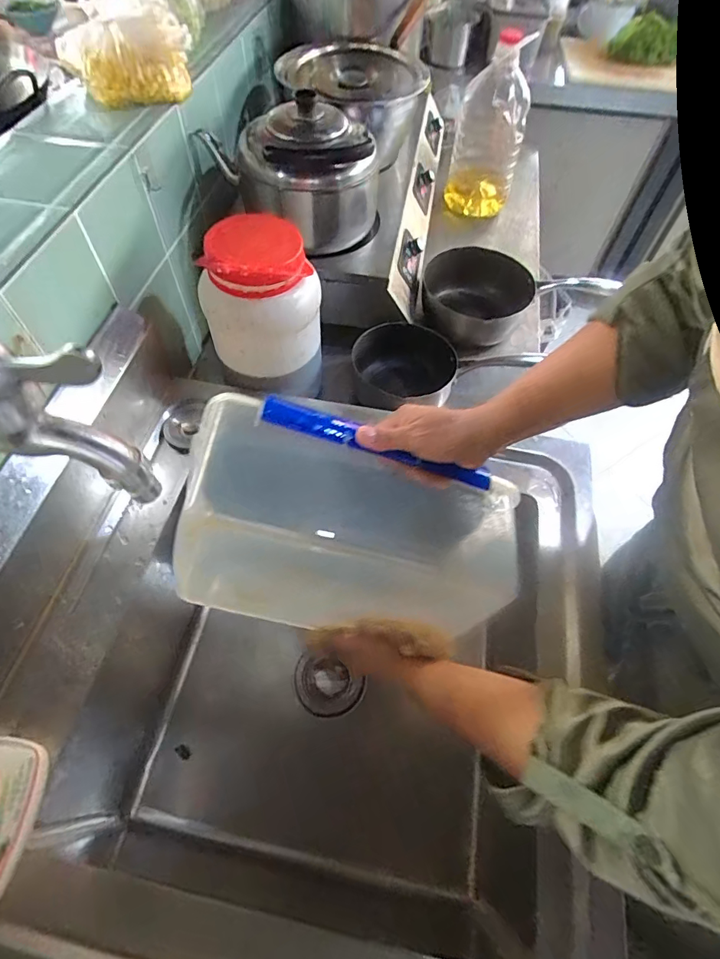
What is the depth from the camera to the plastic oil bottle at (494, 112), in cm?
103.3
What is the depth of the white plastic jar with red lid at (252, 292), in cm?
66.7
